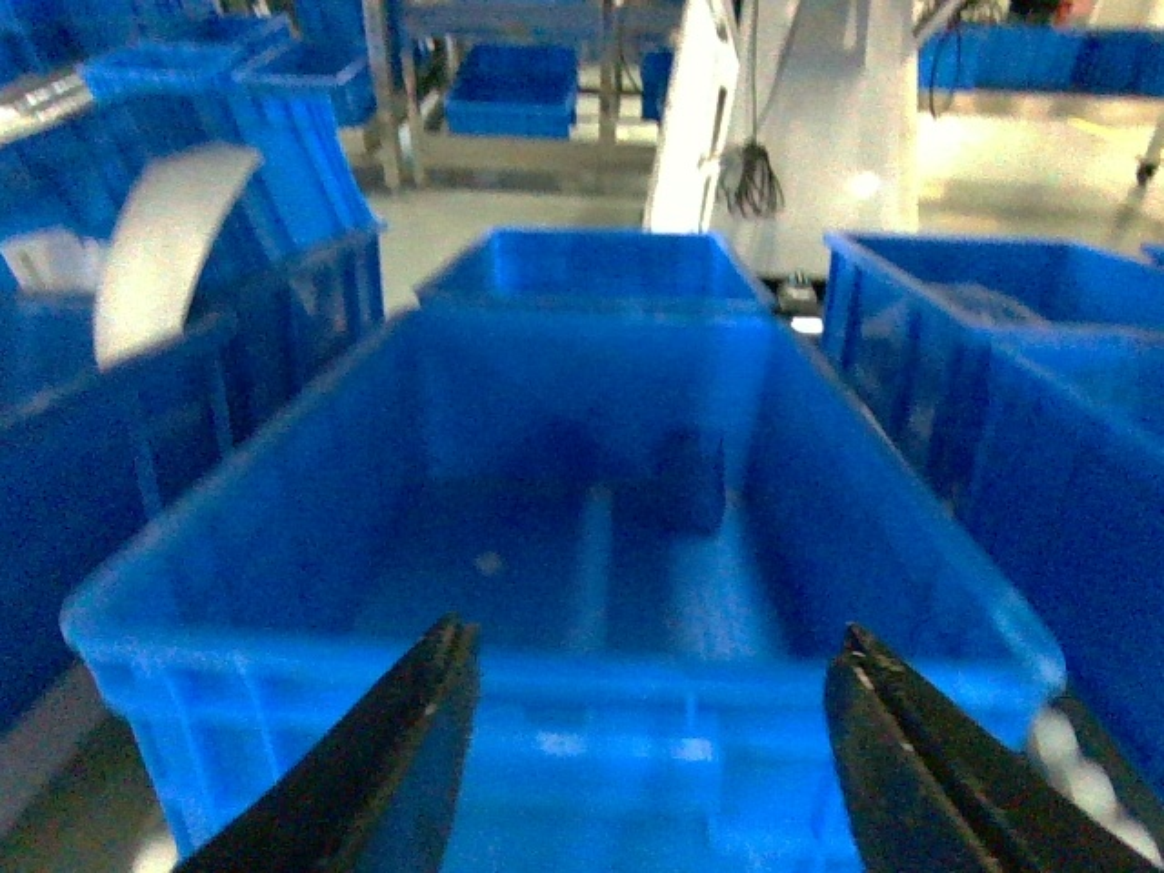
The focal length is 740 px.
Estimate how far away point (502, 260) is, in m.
1.010
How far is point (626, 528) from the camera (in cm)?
60.5
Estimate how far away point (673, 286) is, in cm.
100.7
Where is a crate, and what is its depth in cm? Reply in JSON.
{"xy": [615, 490], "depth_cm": 65.4}
